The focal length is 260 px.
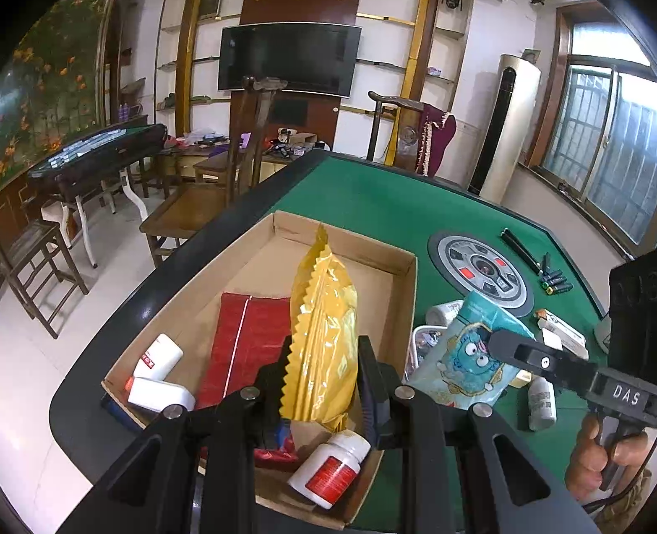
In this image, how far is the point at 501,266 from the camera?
419mm

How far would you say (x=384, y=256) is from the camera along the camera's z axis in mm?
329

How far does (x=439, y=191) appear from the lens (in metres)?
0.682

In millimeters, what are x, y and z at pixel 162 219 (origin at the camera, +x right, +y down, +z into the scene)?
(-661, -197, 865)

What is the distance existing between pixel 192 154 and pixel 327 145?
1260mm

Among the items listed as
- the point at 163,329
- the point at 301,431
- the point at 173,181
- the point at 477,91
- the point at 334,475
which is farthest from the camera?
the point at 173,181

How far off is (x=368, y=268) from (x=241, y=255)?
166 mm

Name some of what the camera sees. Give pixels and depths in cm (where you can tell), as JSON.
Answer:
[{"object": "box", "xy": [406, 287]}, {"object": "yellow packet", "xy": [322, 329], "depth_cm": 7.3}]

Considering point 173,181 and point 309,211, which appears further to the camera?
point 173,181

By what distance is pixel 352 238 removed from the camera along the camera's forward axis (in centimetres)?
33.5

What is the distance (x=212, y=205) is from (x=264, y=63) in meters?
1.705

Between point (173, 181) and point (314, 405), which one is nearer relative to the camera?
point (314, 405)

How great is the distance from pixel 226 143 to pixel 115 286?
1705mm

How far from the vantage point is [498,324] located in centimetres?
12.6

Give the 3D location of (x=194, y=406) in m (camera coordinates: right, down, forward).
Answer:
(-0.099, 0.102, 0.152)

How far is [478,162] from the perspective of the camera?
1693 millimetres

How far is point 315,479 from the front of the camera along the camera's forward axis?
0.117 m

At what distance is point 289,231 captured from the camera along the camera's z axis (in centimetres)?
36.2
